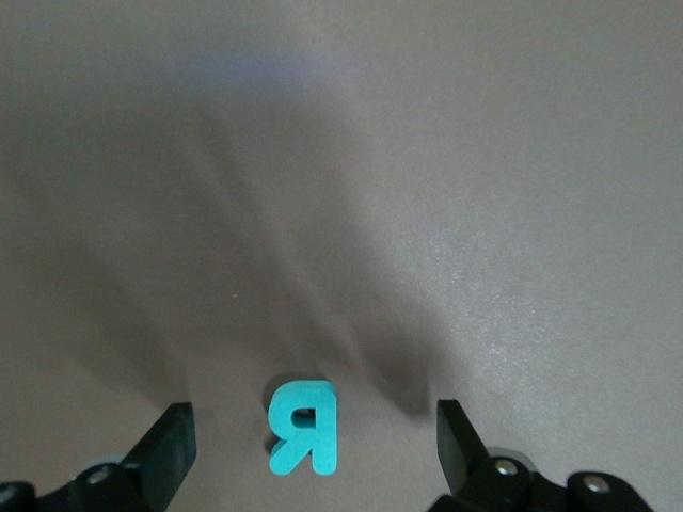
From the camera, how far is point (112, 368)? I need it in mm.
156 mm.
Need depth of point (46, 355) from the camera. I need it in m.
0.155 m.
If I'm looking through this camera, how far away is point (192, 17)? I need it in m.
0.143 m.
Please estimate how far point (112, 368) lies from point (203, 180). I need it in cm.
8.0 cm.
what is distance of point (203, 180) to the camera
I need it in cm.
14.9 cm.
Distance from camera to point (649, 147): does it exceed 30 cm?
No.
